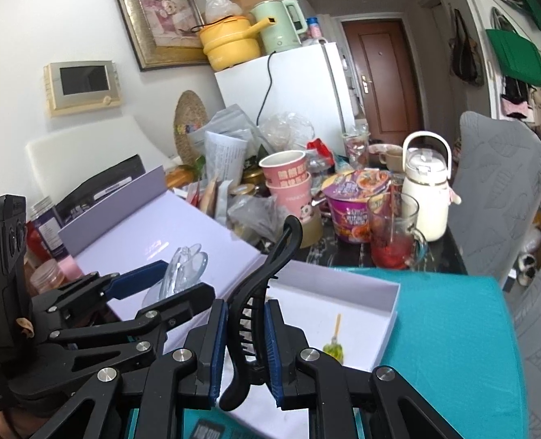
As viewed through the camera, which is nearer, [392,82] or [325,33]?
[325,33]

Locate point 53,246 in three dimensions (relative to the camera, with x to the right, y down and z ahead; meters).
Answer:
(-0.390, 0.040, 0.323)

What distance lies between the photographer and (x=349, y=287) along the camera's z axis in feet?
1.056

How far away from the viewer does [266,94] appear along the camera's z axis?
889 mm

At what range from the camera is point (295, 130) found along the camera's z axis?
0.683m

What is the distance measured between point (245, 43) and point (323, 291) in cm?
93.4

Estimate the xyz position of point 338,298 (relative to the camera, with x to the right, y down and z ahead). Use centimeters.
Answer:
(10.1, 11.4, 34.4)

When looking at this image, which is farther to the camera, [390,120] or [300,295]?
[390,120]

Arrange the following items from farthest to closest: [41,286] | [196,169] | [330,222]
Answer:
1. [196,169]
2. [330,222]
3. [41,286]

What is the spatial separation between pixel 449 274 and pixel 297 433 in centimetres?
31.1

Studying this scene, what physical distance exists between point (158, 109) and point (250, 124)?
38.2 cm

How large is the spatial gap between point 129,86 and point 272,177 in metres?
0.571

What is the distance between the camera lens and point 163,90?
73.8cm

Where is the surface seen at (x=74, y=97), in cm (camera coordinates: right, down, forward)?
(-46.4, -31.8, 41.7)

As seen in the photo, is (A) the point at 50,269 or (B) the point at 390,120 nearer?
(A) the point at 50,269

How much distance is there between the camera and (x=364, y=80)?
308.0cm

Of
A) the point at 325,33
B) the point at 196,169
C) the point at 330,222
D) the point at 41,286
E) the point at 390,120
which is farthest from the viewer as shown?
the point at 390,120

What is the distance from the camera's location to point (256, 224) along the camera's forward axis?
0.430 meters

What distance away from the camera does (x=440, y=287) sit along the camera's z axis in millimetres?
300

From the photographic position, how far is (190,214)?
418 millimetres

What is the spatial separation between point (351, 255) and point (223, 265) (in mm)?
235

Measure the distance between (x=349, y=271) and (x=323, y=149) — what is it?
1.494ft

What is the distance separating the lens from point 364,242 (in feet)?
1.513
